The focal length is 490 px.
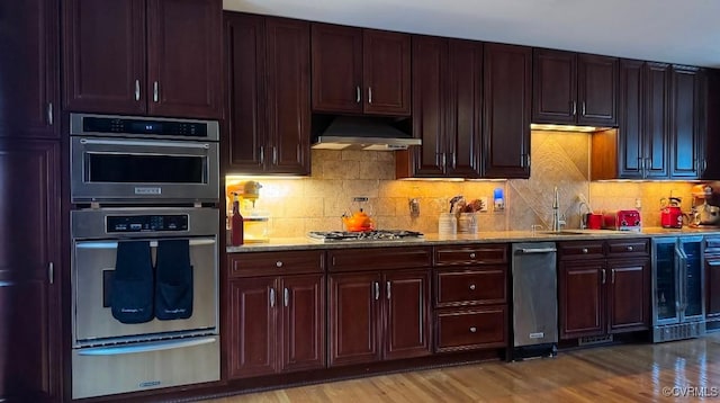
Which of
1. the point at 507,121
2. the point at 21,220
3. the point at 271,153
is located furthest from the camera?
the point at 507,121

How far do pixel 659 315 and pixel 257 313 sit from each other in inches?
135

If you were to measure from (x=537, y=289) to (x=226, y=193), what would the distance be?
243 centimetres

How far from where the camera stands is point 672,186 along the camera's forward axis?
200 inches

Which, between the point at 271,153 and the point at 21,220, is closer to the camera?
the point at 21,220

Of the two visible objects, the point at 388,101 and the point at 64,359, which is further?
the point at 388,101

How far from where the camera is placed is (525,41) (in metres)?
3.93

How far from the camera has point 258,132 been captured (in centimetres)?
335

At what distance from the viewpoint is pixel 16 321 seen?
2.62 meters

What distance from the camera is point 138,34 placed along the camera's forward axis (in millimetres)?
2840

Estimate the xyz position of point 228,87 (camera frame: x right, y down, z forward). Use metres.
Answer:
(-0.85, -0.74, 3.14)

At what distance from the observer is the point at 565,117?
4180 mm

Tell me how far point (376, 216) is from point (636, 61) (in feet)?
9.16

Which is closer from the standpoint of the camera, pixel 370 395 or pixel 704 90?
pixel 370 395

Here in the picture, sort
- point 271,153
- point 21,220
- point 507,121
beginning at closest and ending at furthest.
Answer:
1. point 21,220
2. point 271,153
3. point 507,121

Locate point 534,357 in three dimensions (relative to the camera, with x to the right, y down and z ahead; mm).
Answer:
(1360, 1211, 3781)

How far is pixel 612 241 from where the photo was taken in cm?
402

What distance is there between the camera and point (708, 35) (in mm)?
3744

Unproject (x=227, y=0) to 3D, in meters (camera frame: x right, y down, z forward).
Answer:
(-0.84, -1.27, 3.08)

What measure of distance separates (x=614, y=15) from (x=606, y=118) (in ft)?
3.96

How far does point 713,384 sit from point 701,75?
3000 millimetres

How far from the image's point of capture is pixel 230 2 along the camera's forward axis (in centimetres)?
311

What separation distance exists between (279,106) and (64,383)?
6.91 ft
